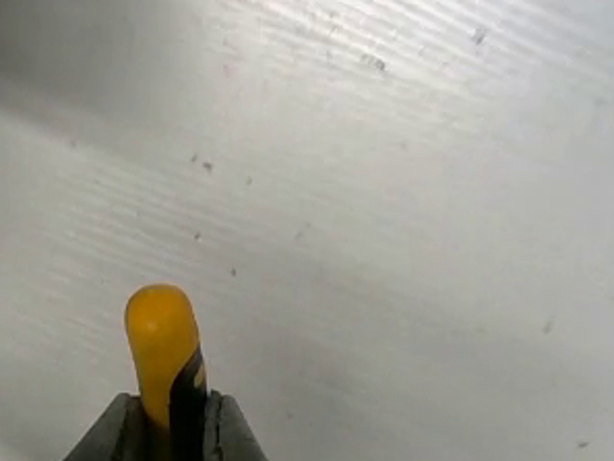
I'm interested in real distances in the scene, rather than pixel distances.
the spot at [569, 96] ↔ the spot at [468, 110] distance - 3 centimetres
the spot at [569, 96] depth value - 26 centimetres
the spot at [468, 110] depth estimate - 26 centimetres
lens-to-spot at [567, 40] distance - 26 centimetres
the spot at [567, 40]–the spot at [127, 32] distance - 13 centimetres
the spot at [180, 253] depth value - 27 centimetres
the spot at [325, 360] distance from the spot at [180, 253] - 6 centimetres
